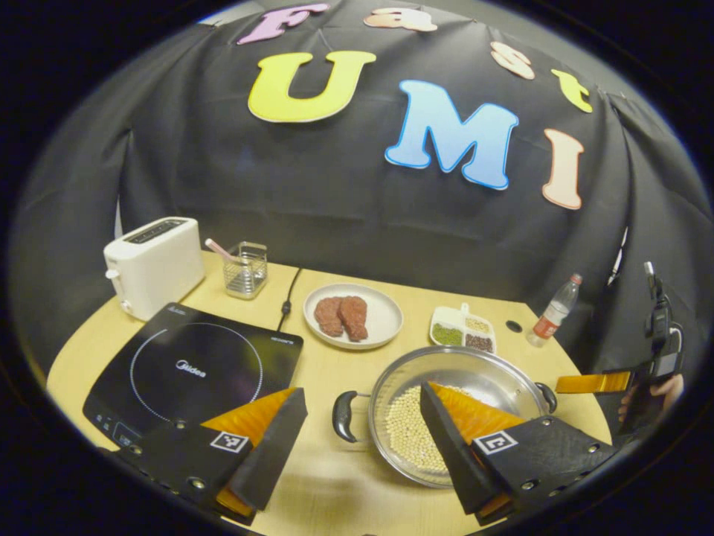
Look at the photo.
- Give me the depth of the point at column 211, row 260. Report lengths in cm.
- The point at column 211, row 260 sits about 63.6 cm away.
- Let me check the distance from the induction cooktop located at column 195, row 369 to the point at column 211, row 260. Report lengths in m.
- Around 0.488 m, point to point.
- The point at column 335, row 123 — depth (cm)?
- Maybe 49.7 cm.
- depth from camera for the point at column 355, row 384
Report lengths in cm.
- I'd estimate 33.8 cm.
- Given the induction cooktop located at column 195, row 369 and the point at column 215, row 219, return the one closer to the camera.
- Pretty sure it's the induction cooktop located at column 195, row 369.
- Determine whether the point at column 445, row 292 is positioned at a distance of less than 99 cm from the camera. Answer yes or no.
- Yes.
